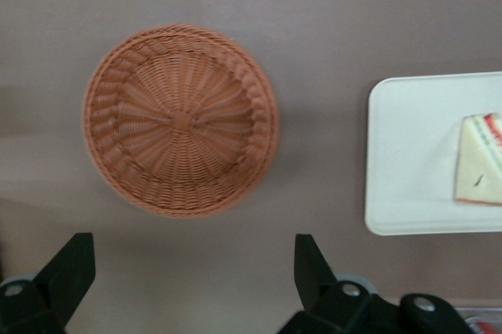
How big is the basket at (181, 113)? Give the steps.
Physical size ~ 29.0 cm
Opposite edges: (84, 120), (278, 120)
Size in pixels = 278 - 84 = 194 px
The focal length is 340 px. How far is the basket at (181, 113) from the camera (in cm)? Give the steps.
Distance from the camera = focal length * physical size / size in pixels = 340 * 29.0 / 194 = 50.8 cm
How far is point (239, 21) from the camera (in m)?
0.521
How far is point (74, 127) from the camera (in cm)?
57.3
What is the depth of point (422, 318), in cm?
8.9
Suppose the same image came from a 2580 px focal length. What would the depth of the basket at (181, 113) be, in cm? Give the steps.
Distance from the camera = focal length * physical size / size in pixels = 2580 * 29.0 / 194 = 385.7 cm
